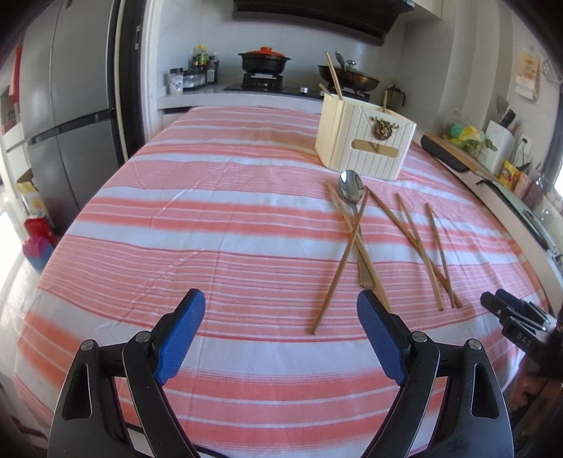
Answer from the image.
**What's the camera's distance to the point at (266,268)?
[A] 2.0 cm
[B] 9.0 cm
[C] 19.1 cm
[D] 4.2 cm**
C

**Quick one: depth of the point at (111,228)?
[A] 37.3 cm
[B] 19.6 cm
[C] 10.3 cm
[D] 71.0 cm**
B

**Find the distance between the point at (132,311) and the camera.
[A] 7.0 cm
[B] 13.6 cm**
B

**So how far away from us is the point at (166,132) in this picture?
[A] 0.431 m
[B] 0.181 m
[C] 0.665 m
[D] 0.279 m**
A

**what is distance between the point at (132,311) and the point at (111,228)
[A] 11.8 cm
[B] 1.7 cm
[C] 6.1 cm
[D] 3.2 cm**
A

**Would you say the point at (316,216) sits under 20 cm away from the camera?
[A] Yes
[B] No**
B

